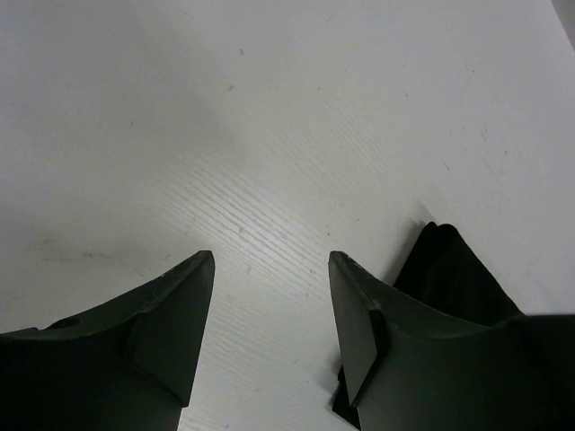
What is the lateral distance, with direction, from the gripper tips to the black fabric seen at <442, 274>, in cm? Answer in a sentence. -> The TCP must translate sideways to align with the black fabric seen at <442, 274>, by 14.6cm to the right.
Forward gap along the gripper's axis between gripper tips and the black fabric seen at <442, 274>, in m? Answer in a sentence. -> Only counting the approach direction, the black fabric seen at <442, 274> is forward of the fingertip plane by 0.075m.
